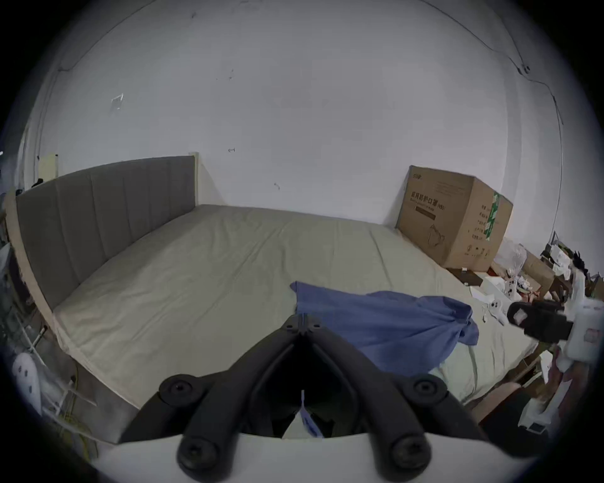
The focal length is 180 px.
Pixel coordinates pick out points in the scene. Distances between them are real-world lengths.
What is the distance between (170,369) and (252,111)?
4.281 feet

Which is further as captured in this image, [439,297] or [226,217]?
[226,217]

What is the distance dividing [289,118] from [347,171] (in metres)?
0.519

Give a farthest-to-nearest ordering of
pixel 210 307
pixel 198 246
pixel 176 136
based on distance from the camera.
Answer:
pixel 176 136, pixel 198 246, pixel 210 307

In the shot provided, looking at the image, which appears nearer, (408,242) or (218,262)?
(218,262)

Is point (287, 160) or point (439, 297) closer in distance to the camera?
point (439, 297)

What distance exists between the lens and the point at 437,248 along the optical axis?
80.8cm

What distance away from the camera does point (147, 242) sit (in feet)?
1.875

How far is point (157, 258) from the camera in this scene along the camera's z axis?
49.9 centimetres

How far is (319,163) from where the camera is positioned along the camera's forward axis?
43.35 inches

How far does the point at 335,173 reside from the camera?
3.705 feet

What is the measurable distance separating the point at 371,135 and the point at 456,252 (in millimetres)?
898

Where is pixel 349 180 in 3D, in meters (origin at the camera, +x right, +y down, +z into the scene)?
(0.320, -0.423, 1.149)

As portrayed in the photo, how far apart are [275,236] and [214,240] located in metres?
0.267

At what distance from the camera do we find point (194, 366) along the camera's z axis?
0.233m

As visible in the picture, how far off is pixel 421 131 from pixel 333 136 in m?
0.697

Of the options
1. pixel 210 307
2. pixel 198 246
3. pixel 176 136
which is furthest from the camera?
pixel 176 136

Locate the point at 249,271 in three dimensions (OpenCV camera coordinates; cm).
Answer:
(-16.2, 8.9, 53.4)

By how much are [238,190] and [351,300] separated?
1.039 m

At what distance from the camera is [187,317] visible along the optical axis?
32.9cm

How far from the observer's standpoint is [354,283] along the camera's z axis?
546 mm

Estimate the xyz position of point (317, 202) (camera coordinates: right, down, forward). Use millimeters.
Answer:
(102, -273, 1208)

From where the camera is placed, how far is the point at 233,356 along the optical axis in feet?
0.904
